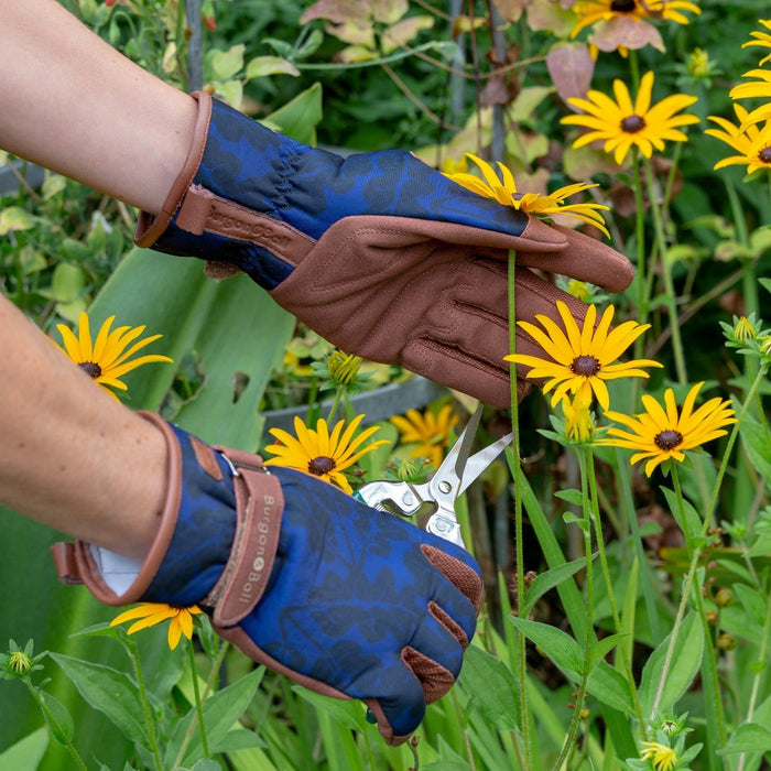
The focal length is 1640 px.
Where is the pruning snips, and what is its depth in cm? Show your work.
Position in the image: (437, 488)
Opposite edges: (392, 513), (512, 434)
Apparent size = sqrt((512 - 392)^2 + (513 - 434)^2) = 144 px
Real size: about 7.3 cm
Depth = focal length * real size / apparent size = 1640 * 7.3 / 144 = 83.1 cm
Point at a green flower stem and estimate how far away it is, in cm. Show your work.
Position in the image: (517, 535)
Opposite edges: (512, 249), (525, 764)
Apparent size = sqrt((525 - 512)^2 + (764 - 249)^2) = 515 px
Real size: about 24.6 cm
Depth = focal length * real size / apparent size = 1640 * 24.6 / 515 = 78.3 cm
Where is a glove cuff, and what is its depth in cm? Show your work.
Position in the image: (198, 533)
Opposite edges: (101, 601), (275, 478)
Apparent size = sqrt((275 - 101)^2 + (601 - 478)^2) = 213 px
Real size: about 9.5 cm
Depth = focal length * real size / apparent size = 1640 * 9.5 / 213 = 73.1 cm
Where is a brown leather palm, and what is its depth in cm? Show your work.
Position in the image: (440, 292)
Opposite edges: (271, 295), (631, 279)
Apparent size = sqrt((631 - 271)^2 + (295 - 279)^2) = 360 px
Real size: about 19.9 cm
Depth = focal length * real size / apparent size = 1640 * 19.9 / 360 = 90.7 cm
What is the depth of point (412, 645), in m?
0.761
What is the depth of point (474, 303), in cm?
91.1
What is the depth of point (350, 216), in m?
0.875
